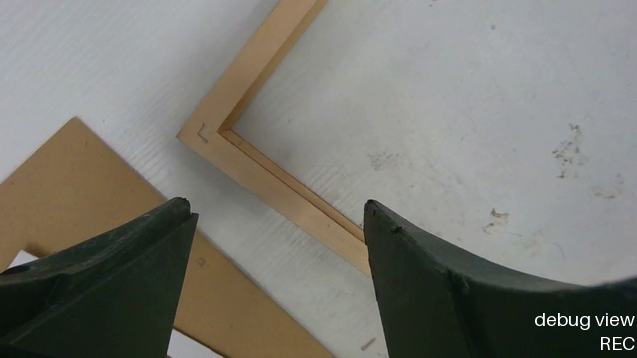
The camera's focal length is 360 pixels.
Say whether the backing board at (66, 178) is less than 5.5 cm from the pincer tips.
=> nope
